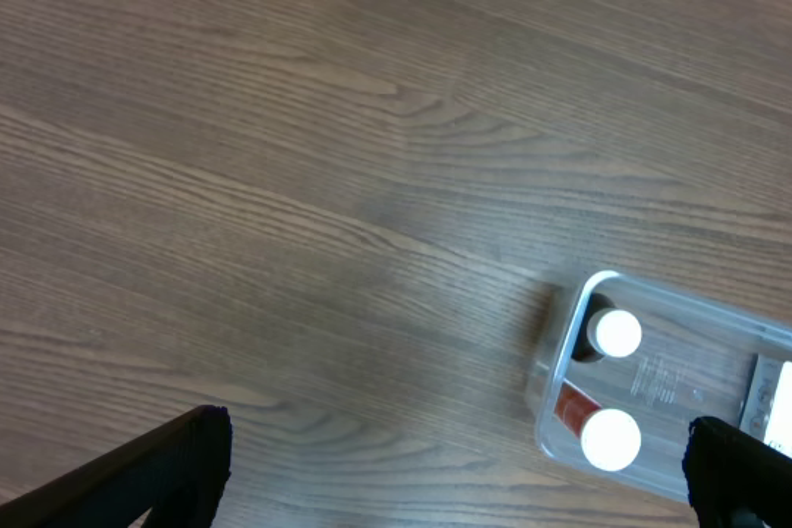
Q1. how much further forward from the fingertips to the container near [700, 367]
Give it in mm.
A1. around 266 millimetres

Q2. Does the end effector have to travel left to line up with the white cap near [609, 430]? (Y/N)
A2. N

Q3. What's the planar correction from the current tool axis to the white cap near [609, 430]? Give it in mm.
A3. 86 millimetres right; 129 millimetres down

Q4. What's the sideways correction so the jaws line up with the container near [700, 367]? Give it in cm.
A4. 21.5 centimetres right

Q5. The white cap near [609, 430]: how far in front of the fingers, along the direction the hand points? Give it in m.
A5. around 0.128 metres

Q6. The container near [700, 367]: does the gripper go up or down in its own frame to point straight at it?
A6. down

